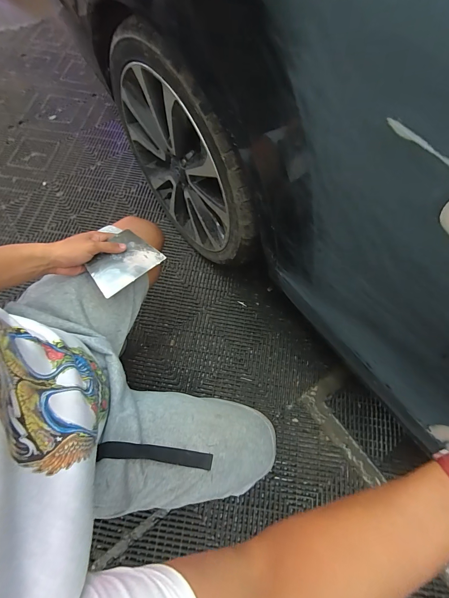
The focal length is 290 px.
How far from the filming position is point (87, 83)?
1459mm

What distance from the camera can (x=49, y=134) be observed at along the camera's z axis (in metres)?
1.28

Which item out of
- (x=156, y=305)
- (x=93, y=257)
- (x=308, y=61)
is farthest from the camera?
(x=156, y=305)

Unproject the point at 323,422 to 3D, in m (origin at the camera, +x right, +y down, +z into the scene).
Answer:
(0.296, 0.370, 0.860)

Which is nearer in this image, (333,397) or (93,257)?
(93,257)

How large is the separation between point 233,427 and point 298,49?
0.56 metres

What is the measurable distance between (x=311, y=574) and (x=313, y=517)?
4.6 centimetres

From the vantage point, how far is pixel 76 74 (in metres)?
1.48

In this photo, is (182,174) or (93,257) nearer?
(93,257)

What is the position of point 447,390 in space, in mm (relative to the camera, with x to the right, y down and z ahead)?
(328, 135, 422)

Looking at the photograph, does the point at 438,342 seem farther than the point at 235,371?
No

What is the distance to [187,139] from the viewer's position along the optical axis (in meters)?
0.68

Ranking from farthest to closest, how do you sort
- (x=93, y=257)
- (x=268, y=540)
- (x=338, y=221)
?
1. (x=93, y=257)
2. (x=338, y=221)
3. (x=268, y=540)

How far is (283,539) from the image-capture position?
0.856 ft

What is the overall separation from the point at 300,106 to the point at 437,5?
132mm

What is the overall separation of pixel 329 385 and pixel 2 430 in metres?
0.87

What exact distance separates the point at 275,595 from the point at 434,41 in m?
0.44

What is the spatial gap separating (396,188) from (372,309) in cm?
20.9

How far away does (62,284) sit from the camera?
57.8cm

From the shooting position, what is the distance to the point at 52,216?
1110mm

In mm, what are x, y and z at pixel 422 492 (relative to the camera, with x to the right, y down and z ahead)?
(181, 177, 261)

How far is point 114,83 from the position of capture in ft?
2.64

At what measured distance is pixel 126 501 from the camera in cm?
46.7
